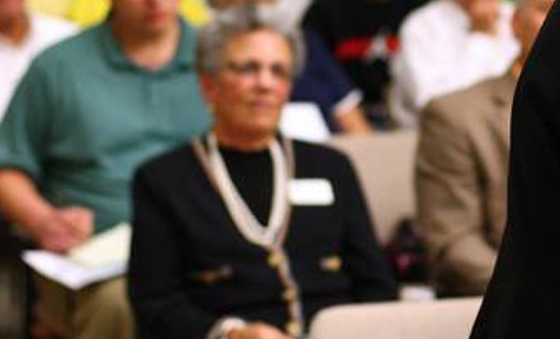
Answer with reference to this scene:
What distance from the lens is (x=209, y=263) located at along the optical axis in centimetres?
666

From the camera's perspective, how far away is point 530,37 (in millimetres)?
7312

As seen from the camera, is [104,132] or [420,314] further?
[104,132]

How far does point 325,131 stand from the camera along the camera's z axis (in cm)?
866

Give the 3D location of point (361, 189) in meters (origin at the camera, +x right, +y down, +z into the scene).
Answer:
(0.18, 0.04, 7.14)

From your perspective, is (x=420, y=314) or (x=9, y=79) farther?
(x=9, y=79)

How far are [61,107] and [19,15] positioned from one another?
193 centimetres

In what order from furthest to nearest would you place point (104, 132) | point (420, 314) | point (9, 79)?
point (9, 79) > point (104, 132) > point (420, 314)

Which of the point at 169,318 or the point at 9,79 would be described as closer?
the point at 169,318

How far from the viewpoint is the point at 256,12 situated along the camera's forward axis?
7.72 meters

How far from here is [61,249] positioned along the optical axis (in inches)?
306

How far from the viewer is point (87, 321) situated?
7.31m

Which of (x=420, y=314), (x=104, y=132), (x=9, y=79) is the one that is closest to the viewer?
(x=420, y=314)

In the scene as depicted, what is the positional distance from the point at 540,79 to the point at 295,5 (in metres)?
11.1

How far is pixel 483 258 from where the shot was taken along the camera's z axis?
270 inches

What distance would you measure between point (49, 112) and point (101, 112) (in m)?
0.13

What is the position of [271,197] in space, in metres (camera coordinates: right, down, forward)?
(-0.02, 0.06, 6.89)

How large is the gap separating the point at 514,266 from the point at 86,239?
481 centimetres

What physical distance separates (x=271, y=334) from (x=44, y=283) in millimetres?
1553

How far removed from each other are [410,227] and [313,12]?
4.94 m

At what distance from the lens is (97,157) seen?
806 cm

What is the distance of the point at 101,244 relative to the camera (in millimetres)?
7558

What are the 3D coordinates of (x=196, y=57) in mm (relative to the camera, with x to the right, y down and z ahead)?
(-182, -245, 7122)
